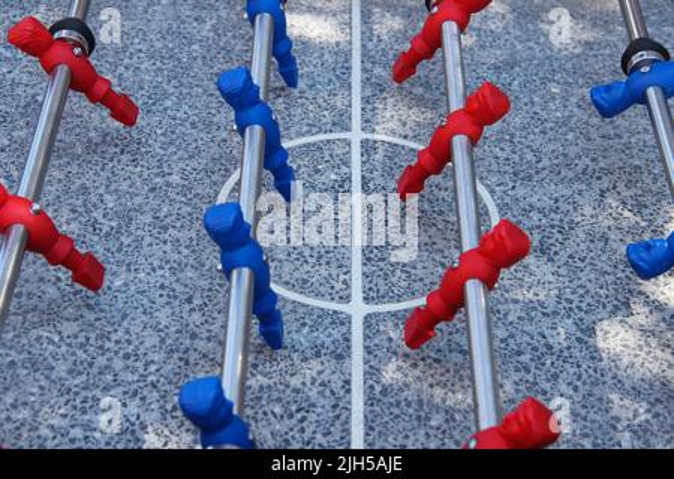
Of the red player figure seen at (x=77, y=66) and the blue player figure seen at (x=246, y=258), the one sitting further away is the red player figure.
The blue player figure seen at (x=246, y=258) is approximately 1 inch in width.
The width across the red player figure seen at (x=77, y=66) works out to 1 inch.
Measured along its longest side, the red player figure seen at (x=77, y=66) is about 5 inches.
